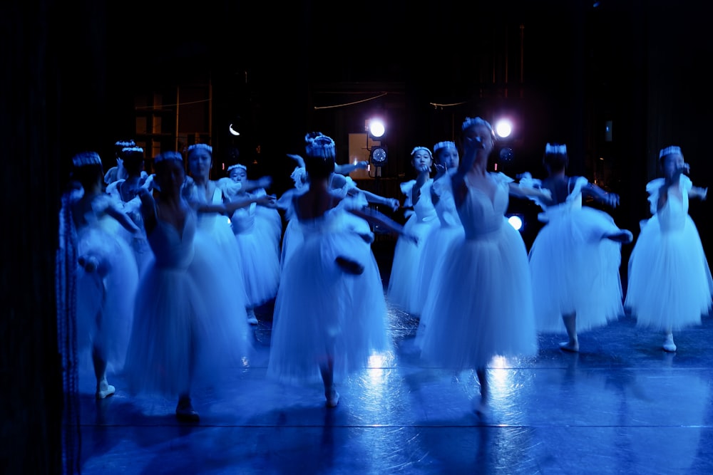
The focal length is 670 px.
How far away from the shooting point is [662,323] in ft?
19.0

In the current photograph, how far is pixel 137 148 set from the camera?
5.94 metres

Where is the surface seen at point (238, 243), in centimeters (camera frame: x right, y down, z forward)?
(-131, 6, 748)

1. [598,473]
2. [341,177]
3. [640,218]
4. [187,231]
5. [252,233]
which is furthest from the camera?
[640,218]

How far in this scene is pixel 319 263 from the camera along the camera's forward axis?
409cm

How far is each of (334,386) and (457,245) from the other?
1406 millimetres

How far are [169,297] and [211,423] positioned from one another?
0.82 m

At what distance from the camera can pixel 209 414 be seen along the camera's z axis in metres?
4.22

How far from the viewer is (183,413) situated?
13.4 feet

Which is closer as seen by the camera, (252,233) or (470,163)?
(470,163)

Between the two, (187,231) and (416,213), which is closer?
(187,231)

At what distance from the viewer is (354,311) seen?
4.14 m

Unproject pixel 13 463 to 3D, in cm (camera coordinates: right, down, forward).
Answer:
(-50, 33, 98)

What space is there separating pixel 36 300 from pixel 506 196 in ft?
11.7

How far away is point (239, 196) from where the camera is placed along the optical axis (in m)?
6.77

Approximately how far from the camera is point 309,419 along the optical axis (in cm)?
411

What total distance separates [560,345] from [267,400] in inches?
110

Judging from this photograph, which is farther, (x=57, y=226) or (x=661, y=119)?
(x=661, y=119)

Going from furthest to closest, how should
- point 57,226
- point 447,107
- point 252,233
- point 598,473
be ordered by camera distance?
point 447,107 → point 252,233 → point 598,473 → point 57,226

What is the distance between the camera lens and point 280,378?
413 centimetres

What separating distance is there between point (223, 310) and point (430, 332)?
4.25 ft

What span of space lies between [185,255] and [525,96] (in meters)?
10.7

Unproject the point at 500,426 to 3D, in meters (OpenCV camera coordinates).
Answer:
(0.84, 1.11, 3.93)
